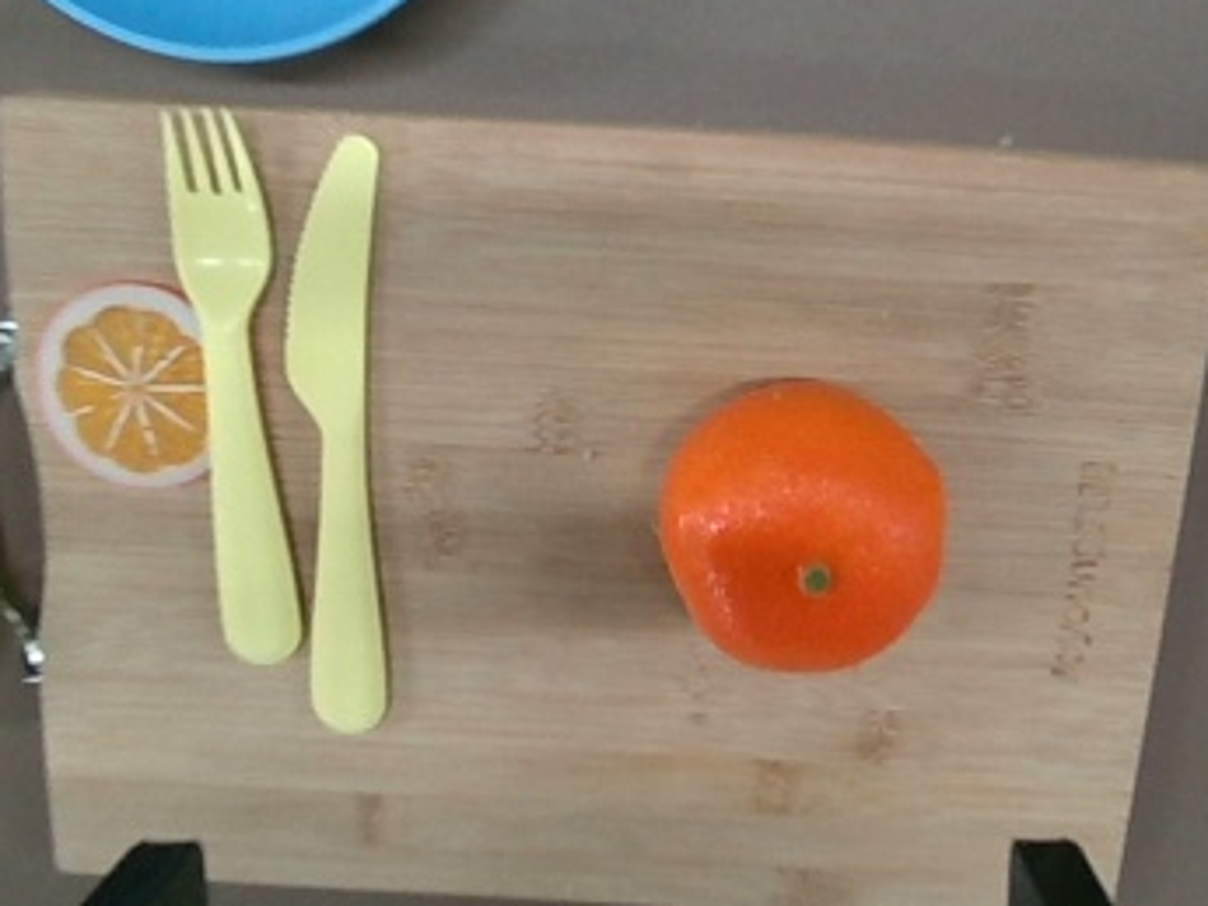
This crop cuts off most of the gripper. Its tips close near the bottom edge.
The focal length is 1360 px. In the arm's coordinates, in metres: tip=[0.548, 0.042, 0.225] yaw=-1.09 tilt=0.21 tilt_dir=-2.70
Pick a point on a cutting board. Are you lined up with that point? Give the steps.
Cutting board: pixel (582, 281)
Going straight down, the gripper lands at: (664, 352)
Gap right in the image ~ -0.021 m
Gap up in the image ~ 0.020 m
Image right, in the arm's axes = (cos(yaw), sin(yaw)) = (cos(-1.09), sin(-1.09)) = (0.462, -0.887)
Image up, in the arm's axes = (-sin(yaw), cos(yaw)) = (0.887, 0.462)
Move = gap right * image right + gap up * image up = -0.021 * (0.462, -0.887) + 0.020 * (0.887, 0.462) = (0.008, 0.028) m
New position = tip + move = (0.548, 0.042) + (0.008, 0.028) = (0.556, 0.070) m
Length of the move = sqrt(0.008**2 + 0.028**2) = 0.029 m
Lined up (within 0.02 m)? 0.029 >= 0.02, so no
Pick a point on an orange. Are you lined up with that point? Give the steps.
Orange: pixel (800, 519)
Going straight down, the gripper lands at: (664, 352)
Gap right in the image ~ 0.034 m
Gap up in the image ~ -0.027 m
Image right, in the arm's axes = (cos(yaw), sin(yaw)) = (cos(-1.09), sin(-1.09)) = (0.462, -0.887)
Image up, in the arm's axes = (-sin(yaw), cos(yaw)) = (0.887, 0.462)
Move = gap right * image right + gap up * image up = 0.034 * (0.462, -0.887) + (-0.027) * (0.887, 0.462) = (-0.008, -0.043) m
New position = tip + move = (0.548, 0.042) + (-0.008, -0.043) = (0.540, -0.001) m
Length of the move = sqrt((-0.008)**2 + (-0.043)**2) = 0.044 m
Lined up (within 0.02 m)? 0.044 >= 0.02, so no
